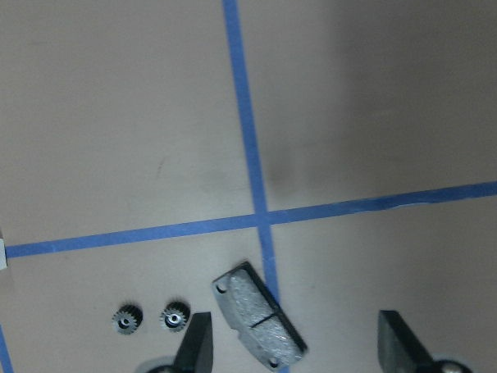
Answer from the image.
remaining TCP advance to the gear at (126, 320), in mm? 150 millimetres
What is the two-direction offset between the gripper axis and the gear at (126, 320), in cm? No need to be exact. left: 13 centimetres / down: 7 centimetres
